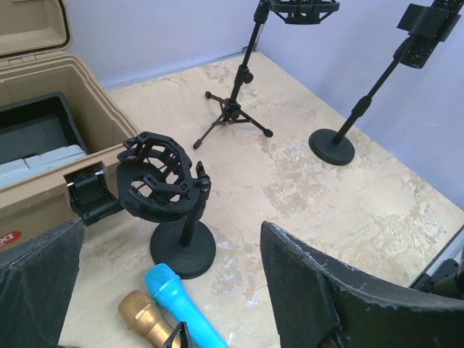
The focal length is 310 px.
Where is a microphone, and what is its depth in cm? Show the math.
Pixel: (138, 308)
Opposite edges: (135, 331), (157, 308)
Size in the image = √((157 − 135)² + (331 − 308)²) = 32 px
True size ≈ 3.9 cm
Distance = focal length × true size / size in the image = 310 × 3.9 / 32 = 37.8 cm
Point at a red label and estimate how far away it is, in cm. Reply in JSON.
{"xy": [14, 235], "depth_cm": 41.5}
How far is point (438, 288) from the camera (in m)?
0.51
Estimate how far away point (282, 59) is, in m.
0.95
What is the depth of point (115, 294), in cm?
45.8
